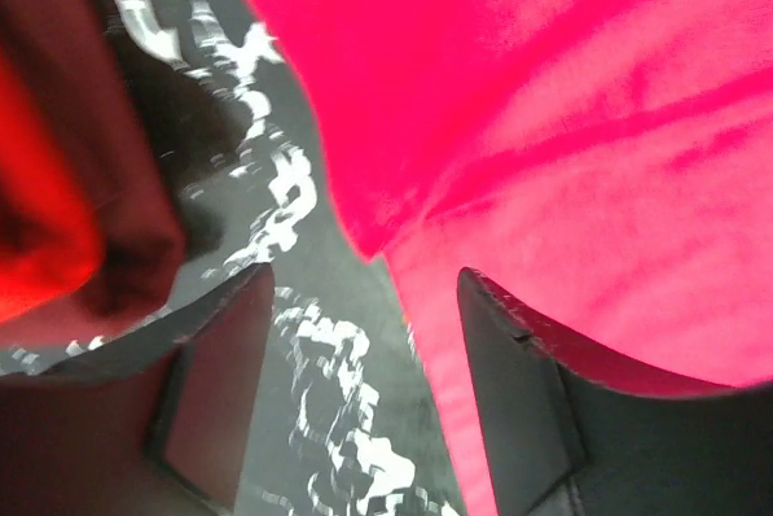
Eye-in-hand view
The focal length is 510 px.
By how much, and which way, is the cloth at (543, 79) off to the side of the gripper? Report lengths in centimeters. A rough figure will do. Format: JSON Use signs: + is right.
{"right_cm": 5}
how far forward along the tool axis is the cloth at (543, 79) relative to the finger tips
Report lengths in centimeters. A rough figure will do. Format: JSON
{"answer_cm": 5}
